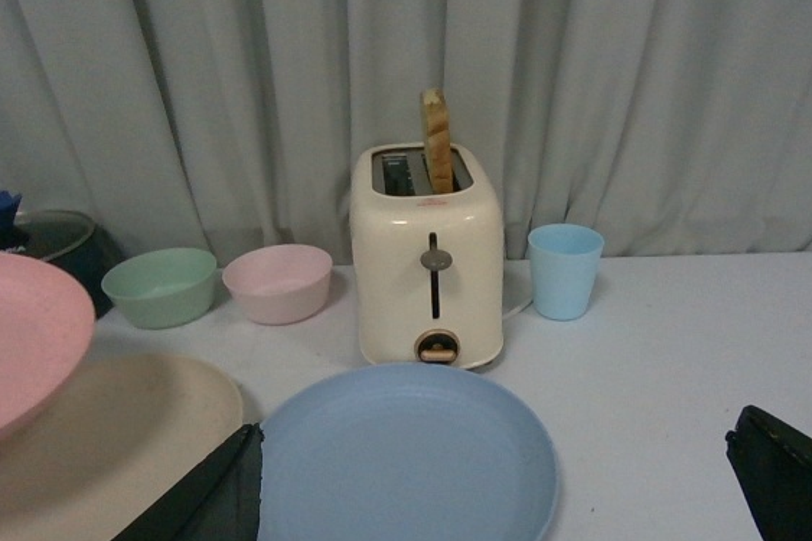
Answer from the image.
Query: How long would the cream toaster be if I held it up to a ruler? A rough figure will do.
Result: Approximately 181 mm
